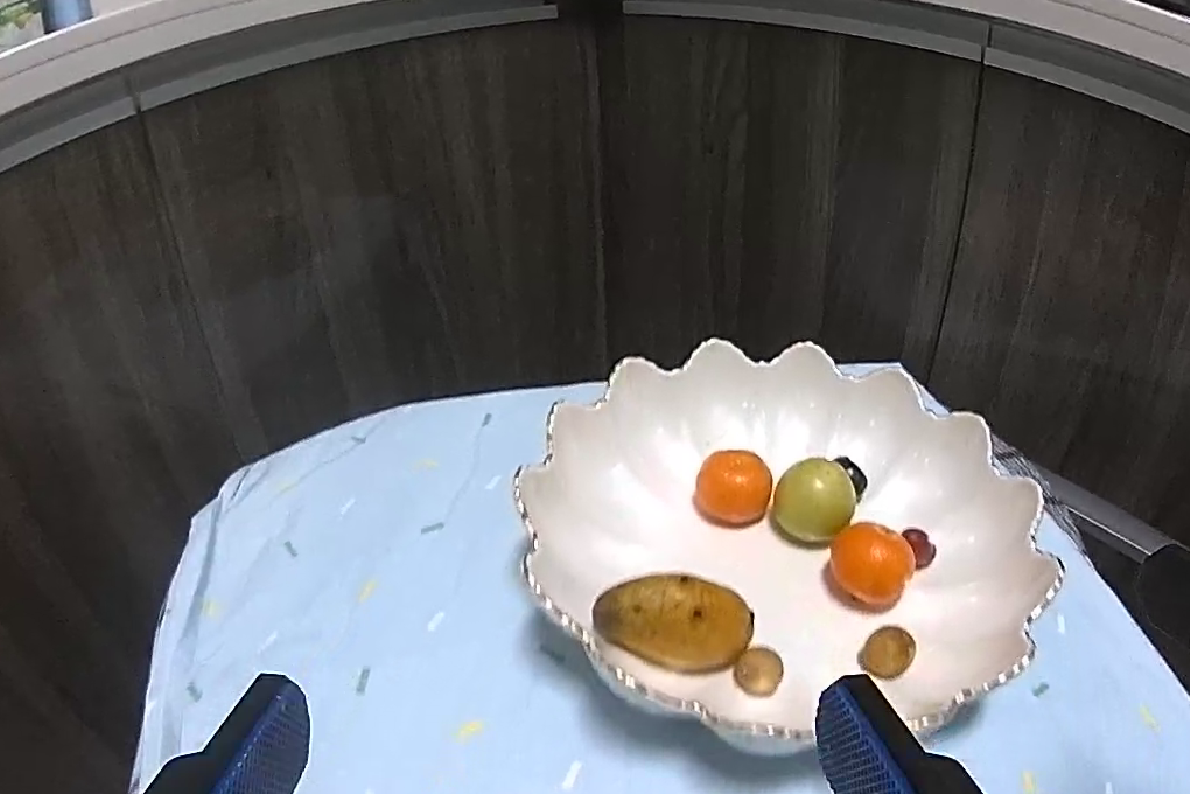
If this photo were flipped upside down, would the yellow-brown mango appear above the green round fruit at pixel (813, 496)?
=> Yes.
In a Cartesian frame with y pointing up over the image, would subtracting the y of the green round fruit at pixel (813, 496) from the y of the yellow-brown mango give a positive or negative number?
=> Negative.
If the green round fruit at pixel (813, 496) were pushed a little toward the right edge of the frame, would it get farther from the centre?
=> Yes.
